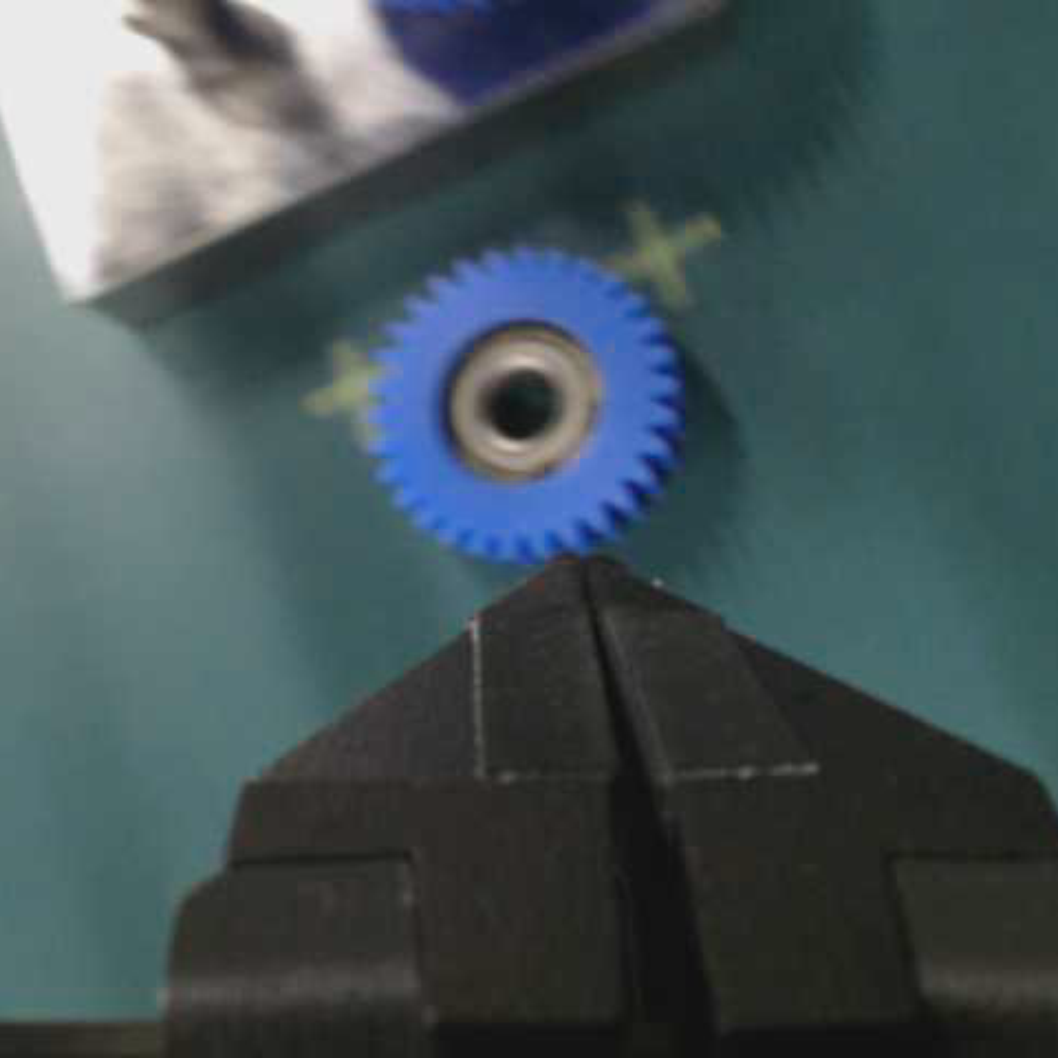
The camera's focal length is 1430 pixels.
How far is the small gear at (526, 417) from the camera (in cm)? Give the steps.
Real size ≈ 6.1 cm
Edge pixels: (526, 250), (526, 560)
Apparent size = 560 - 250 = 310 px
Distance from the camera = focal length × real size / apparent size = 1430 × 6.1 / 310 = 28.1 cm
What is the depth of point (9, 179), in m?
0.33
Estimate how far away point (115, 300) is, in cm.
30.3
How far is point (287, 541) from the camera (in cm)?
30.4
